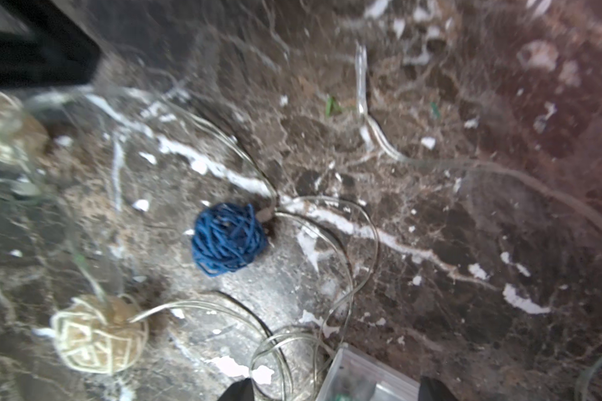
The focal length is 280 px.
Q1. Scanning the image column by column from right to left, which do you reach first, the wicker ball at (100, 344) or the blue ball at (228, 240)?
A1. The blue ball.

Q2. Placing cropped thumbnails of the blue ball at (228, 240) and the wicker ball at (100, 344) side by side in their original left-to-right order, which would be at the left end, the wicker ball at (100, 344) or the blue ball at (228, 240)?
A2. The wicker ball.

